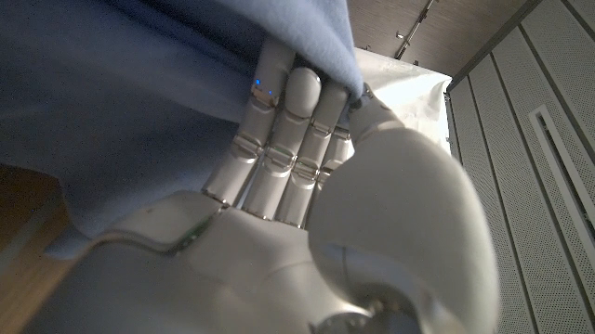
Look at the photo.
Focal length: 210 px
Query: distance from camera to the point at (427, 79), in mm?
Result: about 878 millimetres
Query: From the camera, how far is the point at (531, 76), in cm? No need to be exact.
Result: about 126 centimetres
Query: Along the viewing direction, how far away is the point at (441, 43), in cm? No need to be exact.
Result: about 164 centimetres
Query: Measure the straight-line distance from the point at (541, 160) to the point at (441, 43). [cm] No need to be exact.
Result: about 106 centimetres
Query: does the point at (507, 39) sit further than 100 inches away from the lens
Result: nope
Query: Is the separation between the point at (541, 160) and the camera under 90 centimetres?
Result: nope
